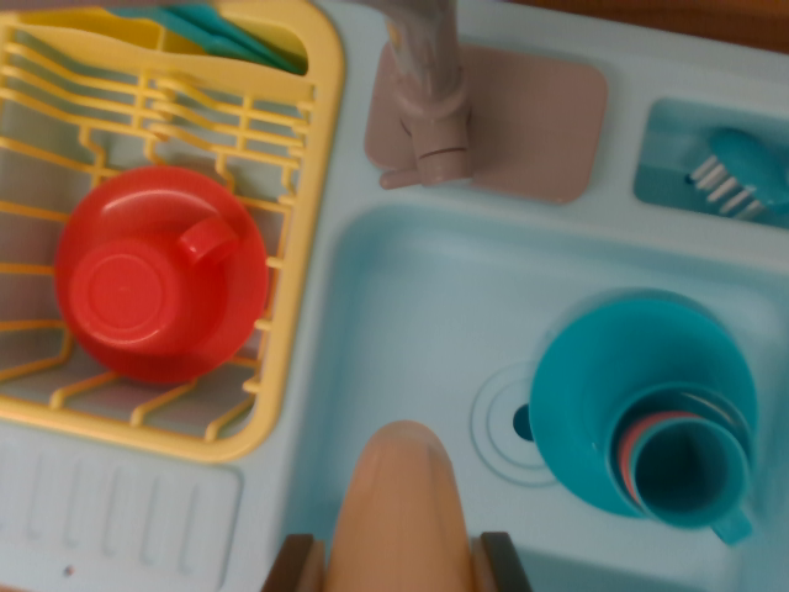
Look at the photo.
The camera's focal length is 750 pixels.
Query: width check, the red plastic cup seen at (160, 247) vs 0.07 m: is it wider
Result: yep
